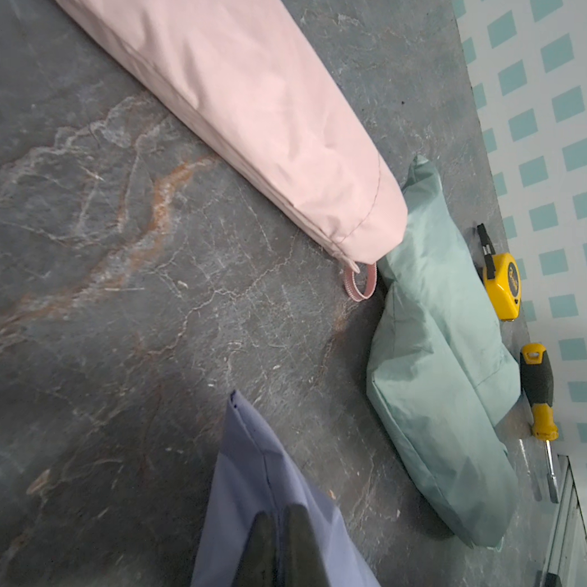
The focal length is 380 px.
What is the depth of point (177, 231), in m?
0.145
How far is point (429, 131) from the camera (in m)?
0.362
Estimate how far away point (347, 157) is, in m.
0.161
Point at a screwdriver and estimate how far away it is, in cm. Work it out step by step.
Pixel: (535, 365)
Endpoints: (531, 343), (554, 501)
Apparent size = sqrt((554 - 531)^2 + (501 - 343)^2) = 160 px
Real size ≈ 18.4 cm
Depth = focal length * real size / apparent size = 380 * 18.4 / 160 = 43.7 cm
